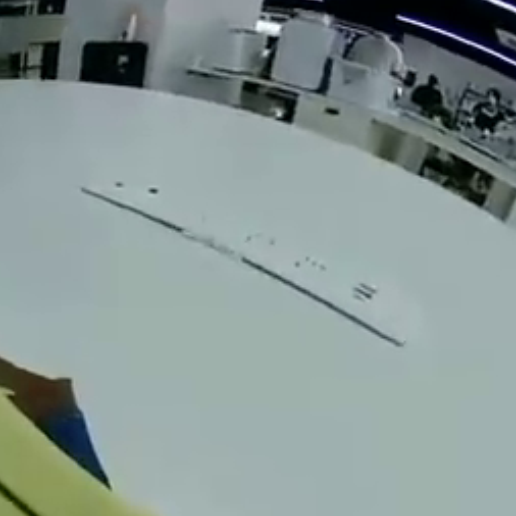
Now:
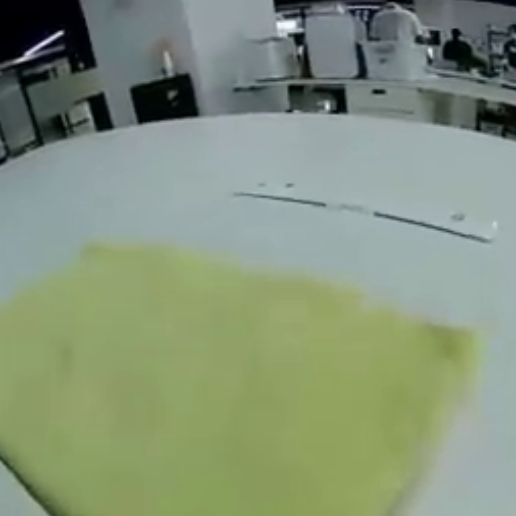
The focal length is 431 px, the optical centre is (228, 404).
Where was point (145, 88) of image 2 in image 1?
[99, 47]
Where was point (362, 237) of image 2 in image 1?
[208, 300]
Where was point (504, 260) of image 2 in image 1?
[416, 385]
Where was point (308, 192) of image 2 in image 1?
[174, 208]
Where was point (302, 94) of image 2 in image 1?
[256, 94]
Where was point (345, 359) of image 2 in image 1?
out of view
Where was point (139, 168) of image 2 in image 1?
[16, 130]
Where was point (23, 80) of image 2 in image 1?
out of view
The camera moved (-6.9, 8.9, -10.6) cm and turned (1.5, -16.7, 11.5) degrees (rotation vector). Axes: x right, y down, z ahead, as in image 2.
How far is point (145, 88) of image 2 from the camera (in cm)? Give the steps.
Match in image 1: (99, 47)
Lens distortion: too large to triangulate
Estimated depth ≈ 209.9 cm
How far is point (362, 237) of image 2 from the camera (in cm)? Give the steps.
Match in image 1: (208, 300)
Lens distortion: too large to triangulate
Estimated depth ≈ 34.3 cm
